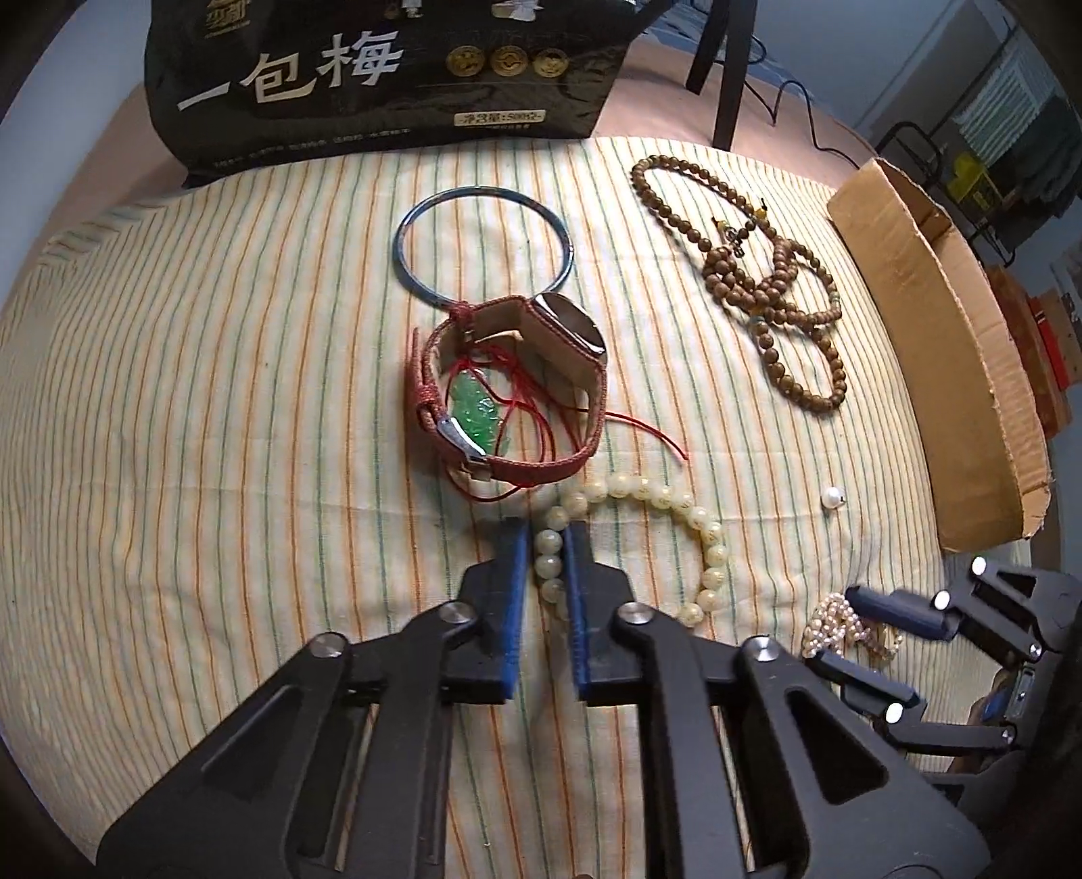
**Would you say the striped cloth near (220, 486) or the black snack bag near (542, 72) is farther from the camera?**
The black snack bag, it's more distant.

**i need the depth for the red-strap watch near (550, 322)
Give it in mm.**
124 mm.

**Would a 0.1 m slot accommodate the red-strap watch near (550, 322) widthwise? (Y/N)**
Y

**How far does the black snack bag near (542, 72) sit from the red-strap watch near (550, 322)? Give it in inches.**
I get 5.3 in.

